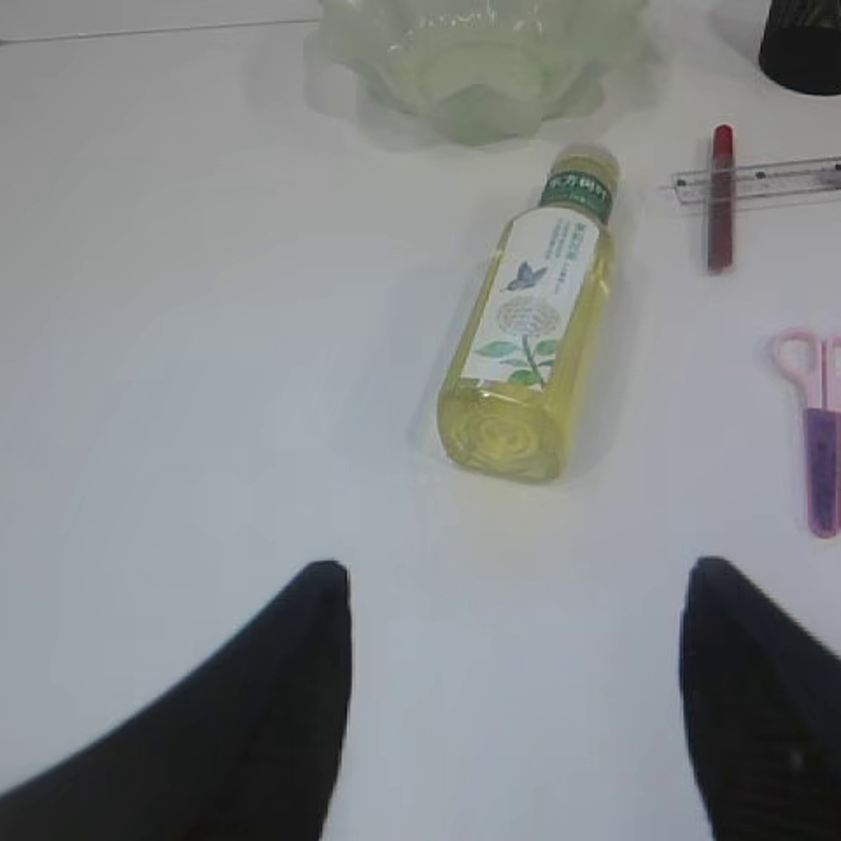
Is the bottle at x=508, y=403 within a radius of 100 mm around the gripper fingertips? Yes or no?
no
